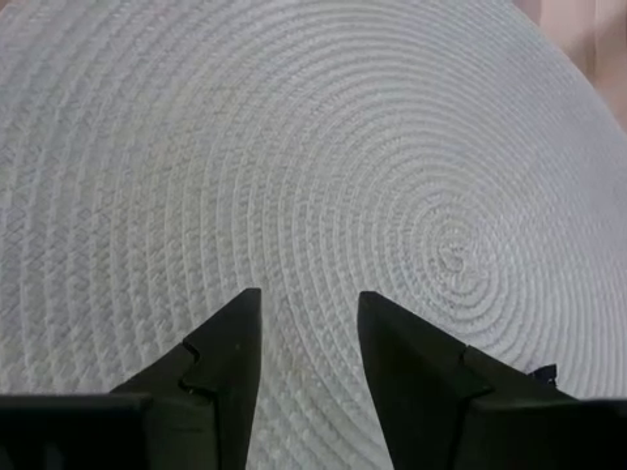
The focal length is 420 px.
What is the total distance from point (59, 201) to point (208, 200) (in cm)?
4.4

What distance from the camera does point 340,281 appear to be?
0.153m

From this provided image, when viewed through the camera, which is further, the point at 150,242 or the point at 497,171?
the point at 497,171

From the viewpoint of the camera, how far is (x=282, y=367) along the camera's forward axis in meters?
0.134

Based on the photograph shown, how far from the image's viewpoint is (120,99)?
5.30 inches

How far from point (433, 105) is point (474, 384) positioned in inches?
6.62

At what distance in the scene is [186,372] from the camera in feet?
0.206

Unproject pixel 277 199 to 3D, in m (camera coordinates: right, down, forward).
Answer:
(-0.013, -0.013, 0.151)

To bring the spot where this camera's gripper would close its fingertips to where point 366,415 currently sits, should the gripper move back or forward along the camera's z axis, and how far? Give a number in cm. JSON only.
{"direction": "forward", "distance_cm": 3.3}

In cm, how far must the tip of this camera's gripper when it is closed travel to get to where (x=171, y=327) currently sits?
4.6

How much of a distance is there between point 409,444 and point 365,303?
0.106ft

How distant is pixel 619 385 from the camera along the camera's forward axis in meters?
0.209

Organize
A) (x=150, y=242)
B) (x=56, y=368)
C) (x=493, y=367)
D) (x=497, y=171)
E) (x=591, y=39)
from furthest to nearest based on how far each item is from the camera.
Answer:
(x=591, y=39), (x=497, y=171), (x=150, y=242), (x=56, y=368), (x=493, y=367)

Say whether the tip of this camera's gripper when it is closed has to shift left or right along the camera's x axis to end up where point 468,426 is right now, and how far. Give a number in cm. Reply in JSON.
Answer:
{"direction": "right", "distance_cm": 2.0}

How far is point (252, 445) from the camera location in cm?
12.3

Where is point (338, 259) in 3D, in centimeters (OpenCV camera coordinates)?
(0.9, 0.9, 15.6)

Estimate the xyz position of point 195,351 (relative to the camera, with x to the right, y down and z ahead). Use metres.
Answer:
(-0.020, 0.020, 0.070)

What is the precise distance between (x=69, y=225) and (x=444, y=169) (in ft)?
0.505

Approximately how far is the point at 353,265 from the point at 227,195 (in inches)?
2.07

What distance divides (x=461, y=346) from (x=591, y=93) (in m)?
0.275

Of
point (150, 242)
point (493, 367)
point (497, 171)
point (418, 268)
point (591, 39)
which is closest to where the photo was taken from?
point (493, 367)

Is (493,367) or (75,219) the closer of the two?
(493,367)

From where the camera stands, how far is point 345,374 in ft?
0.472

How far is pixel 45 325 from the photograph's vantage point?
4.23 inches

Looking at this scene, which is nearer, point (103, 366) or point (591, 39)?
point (103, 366)

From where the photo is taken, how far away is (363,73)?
7.49 inches

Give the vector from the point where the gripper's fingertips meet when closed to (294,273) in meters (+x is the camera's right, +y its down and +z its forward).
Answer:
(-0.008, -0.007, 0.036)
